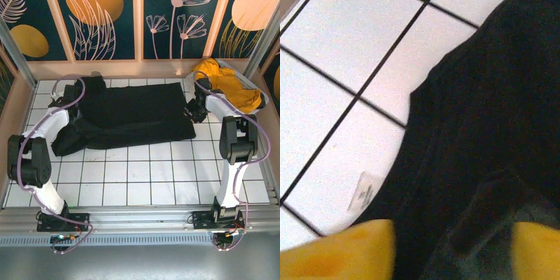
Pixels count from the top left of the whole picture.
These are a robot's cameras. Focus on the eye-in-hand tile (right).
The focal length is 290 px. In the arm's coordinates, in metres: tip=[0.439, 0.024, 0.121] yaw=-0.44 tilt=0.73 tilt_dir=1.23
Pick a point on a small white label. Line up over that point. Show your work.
Small white label: at (364, 191)
Where the gripper would land: (464, 221)
Offset right in the image: about -0.074 m
Offset up in the image: about 0.021 m
Image right, in the arm's axes = (cos(yaw), sin(yaw)) = (cos(-0.44), sin(-0.44)) = (0.905, -0.426)
Image up, in the arm's axes = (-sin(yaw), cos(yaw)) = (0.426, 0.905)
Move = offset right * image right + offset up * image up = -0.074 * (0.905, -0.426) + 0.021 * (0.426, 0.905) = (-0.058, 0.051) m
New position = tip + move = (0.439, 0.024) + (-0.058, 0.051) = (0.381, 0.075) m
Distance to move = sqrt((-0.058)^2 + 0.051^2) = 0.077 m
Lined up to begin with (within 0.02 m)? 0.077 >= 0.02, so no
